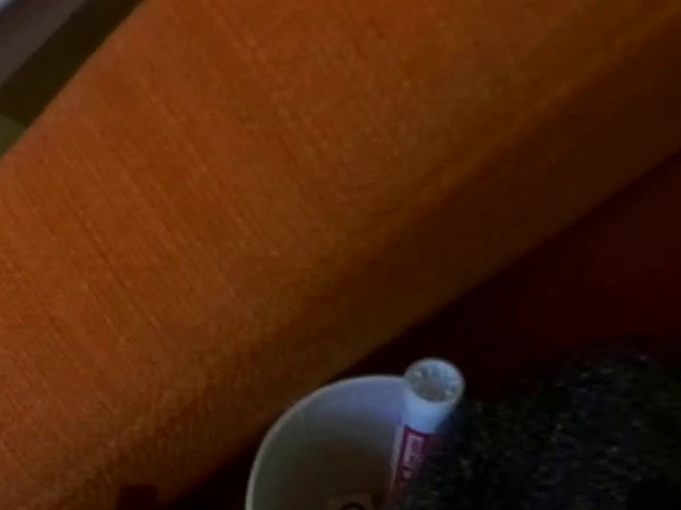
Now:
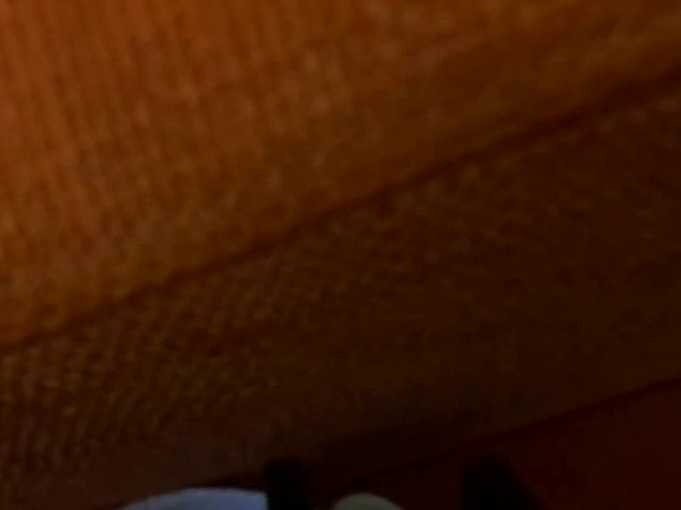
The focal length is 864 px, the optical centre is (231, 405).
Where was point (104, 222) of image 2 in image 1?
[254, 314]
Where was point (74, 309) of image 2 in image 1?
[252, 350]
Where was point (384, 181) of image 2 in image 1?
[368, 259]
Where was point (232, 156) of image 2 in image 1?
[300, 272]
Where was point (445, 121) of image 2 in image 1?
[385, 230]
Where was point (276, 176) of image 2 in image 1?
[321, 273]
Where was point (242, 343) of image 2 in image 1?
[327, 331]
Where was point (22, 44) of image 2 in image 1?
[194, 251]
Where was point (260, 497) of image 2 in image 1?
[361, 380]
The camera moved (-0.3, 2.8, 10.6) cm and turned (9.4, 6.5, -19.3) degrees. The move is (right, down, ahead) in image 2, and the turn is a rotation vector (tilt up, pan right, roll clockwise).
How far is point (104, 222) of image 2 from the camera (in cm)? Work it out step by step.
Match in image 1: (254, 314)
Lens distortion: small
Corrected for the turn = (254, 314) rotated by (-9.4, -6.5, 19.3) degrees = (163, 450)
Shift in y = 450 - 222 = 228 px
Pixels from centre = 450 - 405 = 45 px
Depth = (focal length * move down - pixels from centre * move ahead) / shift = (864 * 2.8 - 45 * 10.6) / 228 = (2419.2 - 477) / 228 = 1942.2 / 228 = 8.5 cm
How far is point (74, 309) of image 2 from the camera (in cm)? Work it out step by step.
Match in image 1: (252, 350)
Lens distortion: small
Corrected for the turn = (252, 350) rotated by (-9.4, -6.5, 19.3) degrees = (149, 483)
Shift in y = 483 - 309 = 174 px
Pixels from centre = 483 - 405 = 78 px
Depth = (focal length * move down - pixels from centre * move ahead) / shift = (864 * 2.8 - 78 * 10.6) / 174 = (2419.2 - 826.8) / 174 = 1592.4 / 174 = 9.2 cm
